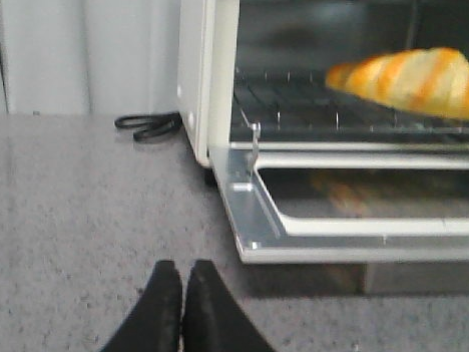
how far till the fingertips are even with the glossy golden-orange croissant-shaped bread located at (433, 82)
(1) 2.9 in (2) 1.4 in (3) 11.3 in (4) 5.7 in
3
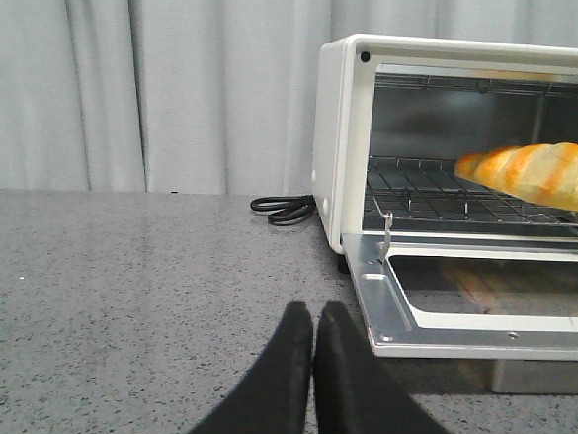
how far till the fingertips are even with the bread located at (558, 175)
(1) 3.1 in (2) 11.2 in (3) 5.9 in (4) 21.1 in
2
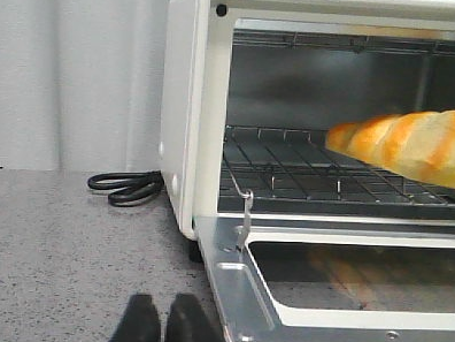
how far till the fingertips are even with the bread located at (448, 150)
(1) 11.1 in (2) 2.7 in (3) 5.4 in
1
